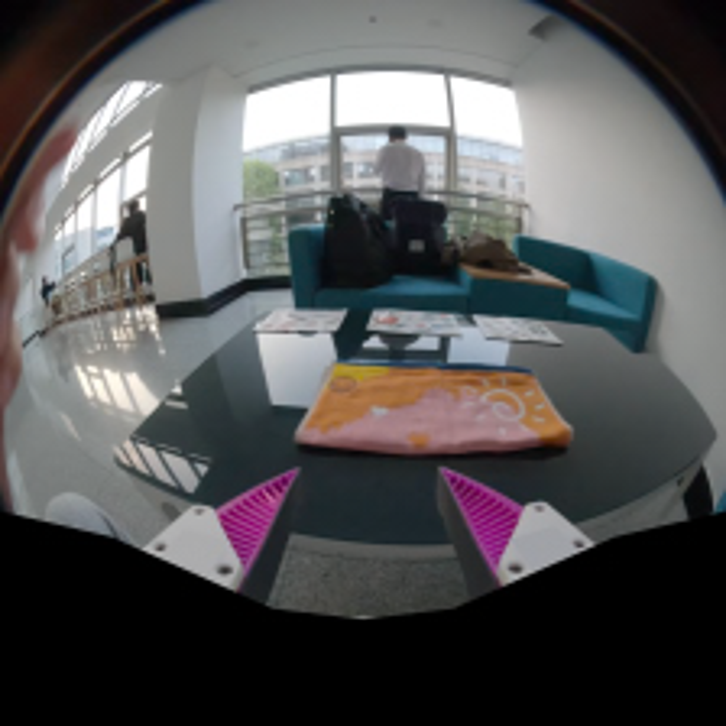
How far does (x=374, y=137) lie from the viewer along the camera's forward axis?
2.280m

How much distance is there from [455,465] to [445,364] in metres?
0.195

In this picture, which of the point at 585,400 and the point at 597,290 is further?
the point at 597,290

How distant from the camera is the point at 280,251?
291.1 centimetres

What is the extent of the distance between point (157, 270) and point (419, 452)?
2967mm

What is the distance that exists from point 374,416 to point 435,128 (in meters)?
3.168

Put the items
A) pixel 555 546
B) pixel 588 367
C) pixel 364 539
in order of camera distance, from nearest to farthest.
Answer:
pixel 555 546, pixel 364 539, pixel 588 367

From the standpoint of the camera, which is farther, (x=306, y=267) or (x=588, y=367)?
(x=306, y=267)

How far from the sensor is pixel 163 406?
368 millimetres

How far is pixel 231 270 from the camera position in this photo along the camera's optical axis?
2705mm

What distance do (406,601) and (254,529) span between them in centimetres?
76.2

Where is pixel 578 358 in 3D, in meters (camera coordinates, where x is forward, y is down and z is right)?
(0.481, -0.009, 0.464)

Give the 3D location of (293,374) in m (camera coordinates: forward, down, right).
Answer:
(0.449, 0.020, -0.113)

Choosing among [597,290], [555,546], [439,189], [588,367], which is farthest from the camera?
[439,189]

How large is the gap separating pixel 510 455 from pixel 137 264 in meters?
3.650

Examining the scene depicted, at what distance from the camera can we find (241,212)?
263.2 centimetres

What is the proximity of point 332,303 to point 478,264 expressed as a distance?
0.610 m

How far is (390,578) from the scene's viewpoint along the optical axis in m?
0.624

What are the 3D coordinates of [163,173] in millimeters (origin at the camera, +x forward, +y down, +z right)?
(1654, -1786, -1892)

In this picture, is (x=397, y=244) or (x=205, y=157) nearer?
(x=397, y=244)

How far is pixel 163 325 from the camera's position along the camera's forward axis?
220.1 cm

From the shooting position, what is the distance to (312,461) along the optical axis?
0.287 metres

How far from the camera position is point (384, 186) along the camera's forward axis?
2.112m
